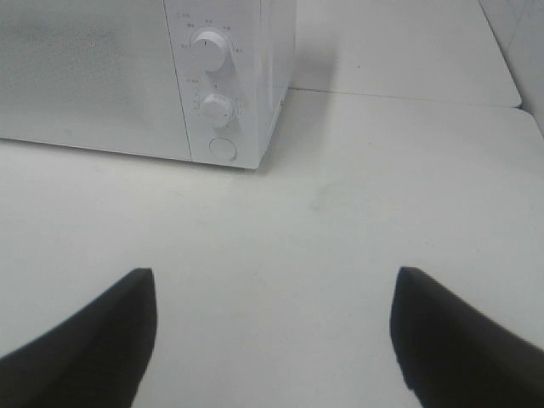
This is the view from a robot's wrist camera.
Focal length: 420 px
1. Report the depth value at the surface at (332, 194). [cm] A rough figure will do.
55 centimetres
2. From the camera's point of view, is the surface at (258, 152) or the surface at (204, 62) farther away?
the surface at (258, 152)
3. How far is the surface at (357, 104) beyond the surface at (157, 166) as seen from the camera (cm)? A rough figure will do.
11 centimetres
4. Is the surface at (470, 200) at less than 120 centimetres from the camera?
yes
5. Range to the surface at (124, 111) (cm)? A rough figure will do.
54 centimetres
